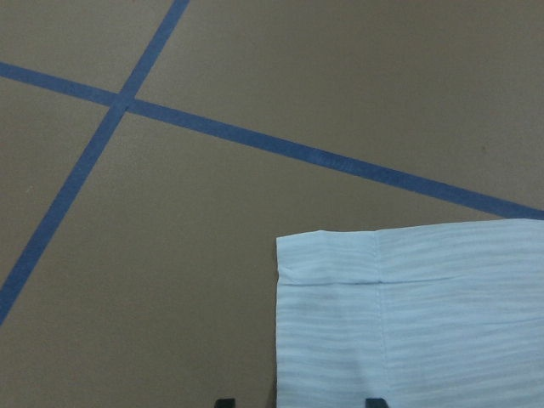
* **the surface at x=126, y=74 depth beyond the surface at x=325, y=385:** 73 mm
